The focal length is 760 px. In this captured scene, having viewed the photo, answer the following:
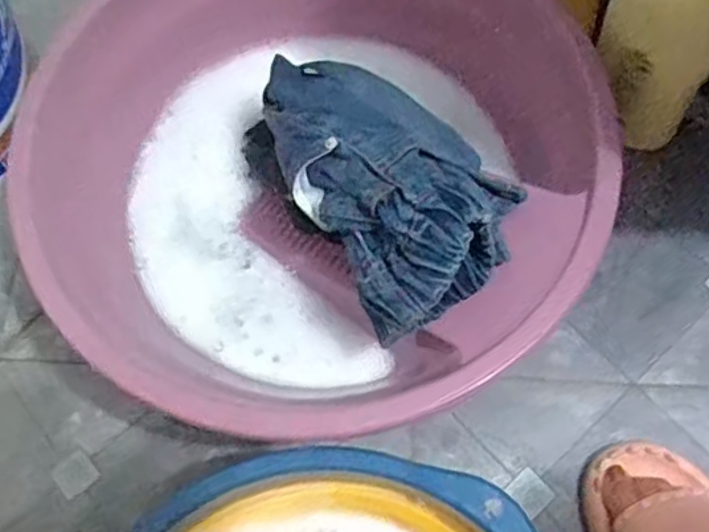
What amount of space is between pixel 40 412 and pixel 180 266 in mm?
187

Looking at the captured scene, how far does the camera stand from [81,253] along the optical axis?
24.45 inches

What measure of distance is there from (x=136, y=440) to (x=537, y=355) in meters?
0.381

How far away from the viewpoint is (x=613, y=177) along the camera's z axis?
59.4cm

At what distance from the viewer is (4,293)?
2.475 feet

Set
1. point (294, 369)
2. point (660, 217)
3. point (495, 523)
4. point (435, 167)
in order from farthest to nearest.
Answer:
point (660, 217)
point (294, 369)
point (435, 167)
point (495, 523)

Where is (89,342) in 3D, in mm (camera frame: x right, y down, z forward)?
(-196, 56, 562)

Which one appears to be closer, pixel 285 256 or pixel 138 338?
pixel 138 338

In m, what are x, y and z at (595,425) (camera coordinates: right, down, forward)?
(0.222, 0.146, 0.694)

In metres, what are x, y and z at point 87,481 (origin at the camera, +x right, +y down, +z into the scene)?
(-0.238, 0.192, 0.679)

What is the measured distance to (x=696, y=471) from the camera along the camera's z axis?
65.0cm

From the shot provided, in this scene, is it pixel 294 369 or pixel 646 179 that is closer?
pixel 294 369

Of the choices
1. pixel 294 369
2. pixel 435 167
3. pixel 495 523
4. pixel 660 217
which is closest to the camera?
pixel 495 523

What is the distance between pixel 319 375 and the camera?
0.667m

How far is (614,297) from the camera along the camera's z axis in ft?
2.397

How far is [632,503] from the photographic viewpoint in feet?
2.092

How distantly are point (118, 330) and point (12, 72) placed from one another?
1.048 ft

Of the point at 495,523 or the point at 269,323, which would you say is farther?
the point at 269,323

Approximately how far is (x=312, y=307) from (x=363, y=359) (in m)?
0.066

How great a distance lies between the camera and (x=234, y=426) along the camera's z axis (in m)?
0.546

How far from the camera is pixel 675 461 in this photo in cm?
65.1

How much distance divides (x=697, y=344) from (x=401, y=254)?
360 millimetres

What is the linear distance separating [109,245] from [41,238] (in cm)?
8.6
